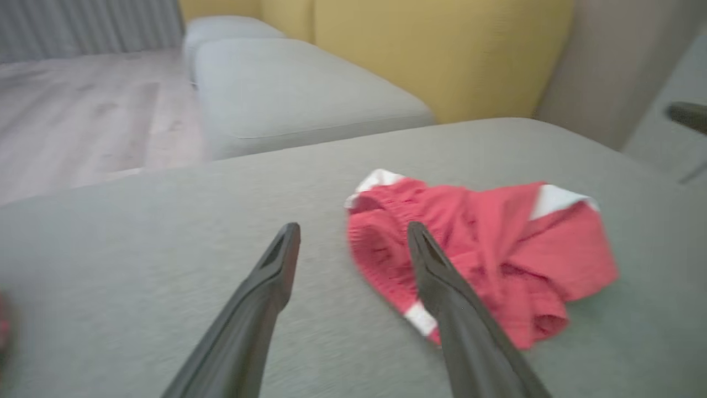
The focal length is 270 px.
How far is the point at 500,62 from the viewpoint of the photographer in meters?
0.632

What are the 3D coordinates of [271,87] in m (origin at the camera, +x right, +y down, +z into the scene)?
(-0.209, -0.314, 0.680)

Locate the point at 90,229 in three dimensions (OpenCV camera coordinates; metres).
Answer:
(-0.262, 0.019, 0.259)

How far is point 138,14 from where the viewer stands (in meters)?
2.537

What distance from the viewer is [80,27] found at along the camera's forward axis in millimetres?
2373

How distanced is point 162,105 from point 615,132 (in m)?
2.032

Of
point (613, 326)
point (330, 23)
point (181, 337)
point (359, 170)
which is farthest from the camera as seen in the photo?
point (330, 23)

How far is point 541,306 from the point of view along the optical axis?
0.645 ft

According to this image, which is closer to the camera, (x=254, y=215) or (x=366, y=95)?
(x=254, y=215)

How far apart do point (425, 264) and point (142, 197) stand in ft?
1.137

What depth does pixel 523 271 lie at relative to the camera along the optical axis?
0.704 feet

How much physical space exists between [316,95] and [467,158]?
0.415 m

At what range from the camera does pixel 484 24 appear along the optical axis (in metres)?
0.603

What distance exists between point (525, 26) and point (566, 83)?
258mm

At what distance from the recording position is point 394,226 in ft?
0.690

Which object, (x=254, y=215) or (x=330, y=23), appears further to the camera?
(x=330, y=23)

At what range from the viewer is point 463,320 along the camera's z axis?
6.5cm

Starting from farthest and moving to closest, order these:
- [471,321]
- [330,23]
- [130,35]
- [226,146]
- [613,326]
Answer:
1. [130,35]
2. [330,23]
3. [226,146]
4. [613,326]
5. [471,321]

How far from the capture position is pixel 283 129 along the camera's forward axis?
1.829ft

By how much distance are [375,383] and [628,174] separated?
519 millimetres

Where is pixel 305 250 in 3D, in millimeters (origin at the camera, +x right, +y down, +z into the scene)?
(-44, 36, 246)

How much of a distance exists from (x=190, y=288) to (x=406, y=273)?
0.174 meters

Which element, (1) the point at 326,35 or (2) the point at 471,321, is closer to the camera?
(2) the point at 471,321
